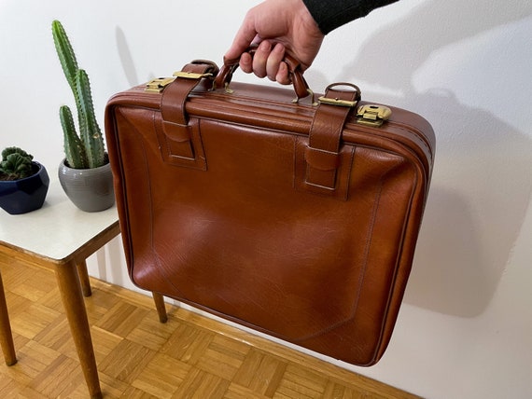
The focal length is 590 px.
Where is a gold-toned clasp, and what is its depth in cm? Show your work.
Location: (192, 75)
Opposite edges: (174, 75), (212, 75)
Apparent span = 212 − 174 = 38 px
True span ≈ 5.2 cm
Depth = focal length × true span / apparent span = 590 × 5.2 / 38 = 80.7 cm
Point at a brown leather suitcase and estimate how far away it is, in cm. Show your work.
Location: (271, 202)
Opposite edges: (105, 127), (408, 267)
Apparent span = √((408 − 105)² + (267 − 127)²) = 334 px
True span ≈ 44.9 cm
Depth = focal length × true span / apparent span = 590 × 44.9 / 334 = 79.3 cm
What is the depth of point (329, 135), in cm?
70.9
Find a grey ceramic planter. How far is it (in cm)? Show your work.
Location: (88, 186)
Opposite edges: (58, 172), (114, 199)
Apparent span = √((114 − 58)² + (199 − 172)²) = 62 px
True span ≈ 11.1 cm
Depth = focal length × true span / apparent span = 590 × 11.1 / 62 = 105.6 cm
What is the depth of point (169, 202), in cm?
86.6
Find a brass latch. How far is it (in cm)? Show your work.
Location: (372, 115)
Opposite edges: (357, 116), (391, 113)
Apparent span = √((391 − 357)² + (116 − 113)²) = 34 px
True span ≈ 4.2 cm
Depth = focal length × true span / apparent span = 590 × 4.2 / 34 = 72.9 cm
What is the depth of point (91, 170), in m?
1.05
